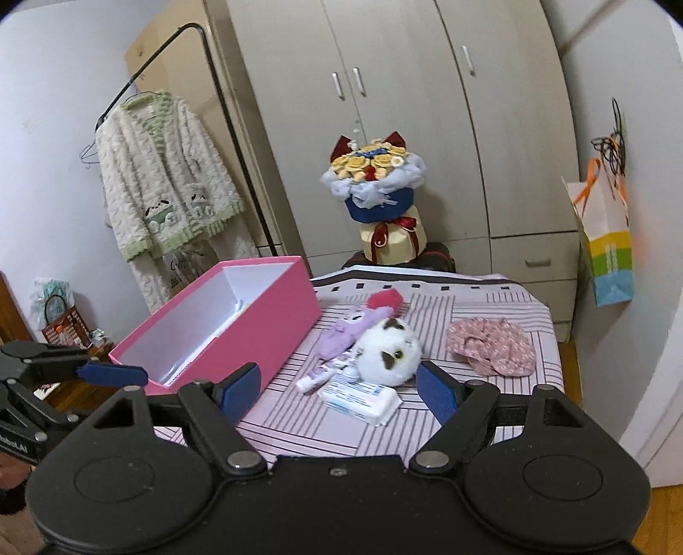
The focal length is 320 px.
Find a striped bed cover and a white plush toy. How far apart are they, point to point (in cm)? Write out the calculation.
Striped bed cover: pixel (285, 422), depth ≈ 35.7 cm
White plush toy: pixel (387, 353), depth ≈ 33.1 cm
Gap in the image plane ≈ 14.6 cm
Depth gap = 35.7 - 33.1 = 2.6 cm
Total distance = √(gap in the image plane² + depth gap²) = √(14.6² + 2.6²) = 14.8 cm
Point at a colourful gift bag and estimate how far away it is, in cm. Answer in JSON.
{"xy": [598, 201], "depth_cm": 47.6}
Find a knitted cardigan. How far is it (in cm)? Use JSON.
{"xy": [171, 193], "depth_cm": 104.3}
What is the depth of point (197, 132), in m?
1.093
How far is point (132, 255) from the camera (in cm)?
95.5
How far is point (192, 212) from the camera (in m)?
1.134
